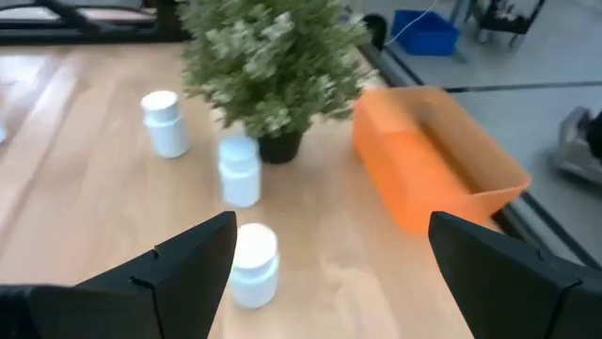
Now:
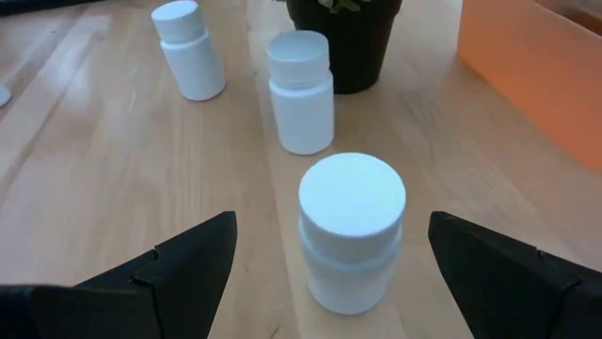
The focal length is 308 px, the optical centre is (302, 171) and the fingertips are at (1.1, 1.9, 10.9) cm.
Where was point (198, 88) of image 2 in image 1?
[169, 151]
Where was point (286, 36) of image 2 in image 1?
[234, 139]
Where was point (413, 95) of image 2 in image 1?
[318, 170]
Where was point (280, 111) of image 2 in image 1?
[226, 182]
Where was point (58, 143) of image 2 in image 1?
[57, 182]
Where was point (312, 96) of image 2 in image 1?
[246, 177]
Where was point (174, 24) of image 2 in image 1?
[157, 111]
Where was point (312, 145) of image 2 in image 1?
[245, 202]
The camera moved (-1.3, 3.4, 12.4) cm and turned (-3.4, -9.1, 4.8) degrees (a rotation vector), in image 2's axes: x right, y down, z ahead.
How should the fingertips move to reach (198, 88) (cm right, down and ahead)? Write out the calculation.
Same point in image 1: (169, 151)
Lens distortion: small
Corrected for the turn = (169, 151) rotated by (3.4, 9.1, -4.8) degrees = (221, 143)
Shift in y = 143 - 88 = 55 px
Pixels from centre = 143 - 171 = -28 px
Depth = (focal length * move down - pixels from centre * move ahead) / shift = (308 * 3.4 - (-28) * 12.4) / 55 = (1047.2 - (-347.2)) / 55 = 1394.4 / 55 = 25.4 cm
Right of the camera: about -8.8 cm
Down from the camera: about -6.9 cm
Offset = (right, down, depth) - fingertips = (-8.8, -6.9, 25.4) - (1.1, 1.9, 10.9) = (-9.9, -8.8, 14.5) cm
Between the fingers? no
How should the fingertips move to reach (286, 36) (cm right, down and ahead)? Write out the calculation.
Same point in image 1: (234, 139)
Lens distortion: small
Corrected for the turn = (234, 139) rotated by (3.4, 9.1, -4.8) degrees = (280, 125)
Shift in y = 125 - 36 = 89 px
Pixels from centre = 125 - 171 = -46 px
Depth = (focal length * move down - pixels from centre * move ahead) / shift = (308 * 3.4 - (-46) * 12.4) / 89 = (1047.2 - (-570.4)) / 89 = 1617.6 / 89 = 18.2 cm
Right of the camera = (x - centre x) * depth / focal length = (286 - 302) * 18.2 / 308 = -0.9 cm
Down from the camera = (y - centre y) * depth / focal length = (36 - 171) * 18.2 / 308 = -8.0 cm
Offset = (right, down, depth) - fingertips = (-0.9, -8.0, 18.2) - (1.1, 1.9, 10.9) = (-2.0, -9.9, 7.3) cm
Between the fingers? no
